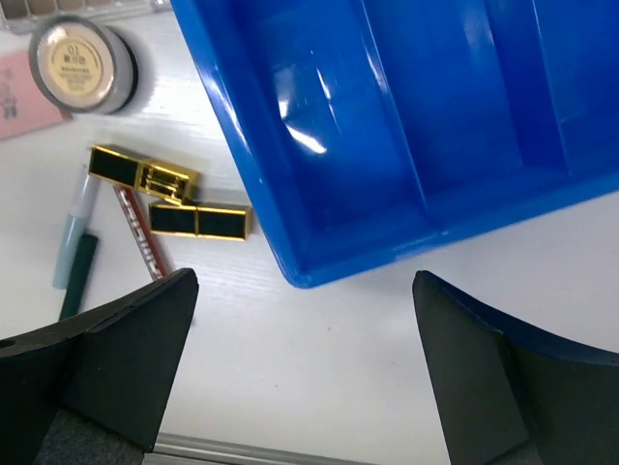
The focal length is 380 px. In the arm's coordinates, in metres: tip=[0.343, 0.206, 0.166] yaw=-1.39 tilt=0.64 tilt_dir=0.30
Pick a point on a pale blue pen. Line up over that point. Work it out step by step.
Pale blue pen: at (87, 186)
Where the gripper would land: (328, 212)
Gap right in the image ≈ -0.191 m
Gap up in the image ≈ 0.017 m
Image right, in the arm's axes = (cos(yaw), sin(yaw)) = (cos(-1.39), sin(-1.39)) = (0.180, -0.984)
Image up, in the arm's axes = (-sin(yaw), cos(yaw)) = (0.984, 0.180)
Move = gap right * image right + gap up * image up = -0.191 * (0.180, -0.984) + 0.017 * (0.984, 0.180) = (-0.018, 0.191) m
Target = tip + move = (0.343, 0.206) + (-0.018, 0.191) = (0.325, 0.397) m
Length of the move = sqrt((-0.018)^2 + 0.191^2) = 0.192 m
Lined up before moving (within 0.02 m)? 0.192 >= 0.02, so no
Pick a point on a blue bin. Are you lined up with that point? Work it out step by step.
Blue bin: at (397, 130)
Where the gripper would land: (328, 212)
Gap right in the image ≈ 0.047 m
Gap up in the image ≈ 0.059 m
Image right, in the arm's axes = (cos(yaw), sin(yaw)) = (cos(-1.39), sin(-1.39)) = (0.180, -0.984)
Image up, in the arm's axes = (-sin(yaw), cos(yaw)) = (0.984, 0.180)
Move = gap right * image right + gap up * image up = 0.047 * (0.180, -0.984) + 0.059 * (0.984, 0.180) = (0.067, -0.036) m
Target = tip + move = (0.343, 0.206) + (0.067, -0.036) = (0.410, 0.170) m
Length of the move = sqrt(0.067^2 + (-0.036)^2) = 0.076 m
Lined up (within 0.02 m)? 0.076 >= 0.02, so no
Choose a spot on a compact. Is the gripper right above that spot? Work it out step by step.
Compact: at (82, 65)
Where the gripper would land: (328, 212)
Gap right in the image ≈ -0.165 m
Gap up in the image ≈ 0.101 m
Image right, in the arm's axes = (cos(yaw), sin(yaw)) = (cos(-1.39), sin(-1.39)) = (0.180, -0.984)
Image up, in the arm's axes = (-sin(yaw), cos(yaw)) = (0.984, 0.180)
Move = gap right * image right + gap up * image up = -0.165 * (0.180, -0.984) + 0.101 * (0.984, 0.180) = (0.070, 0.181) m
Target = tip + move = (0.343, 0.206) + (0.070, 0.181) = (0.413, 0.387) m
Length of the move = sqrt(0.070^2 + 0.181^2) = 0.194 m
Lined up (within 0.02 m)? 0.194 >= 0.02, so no
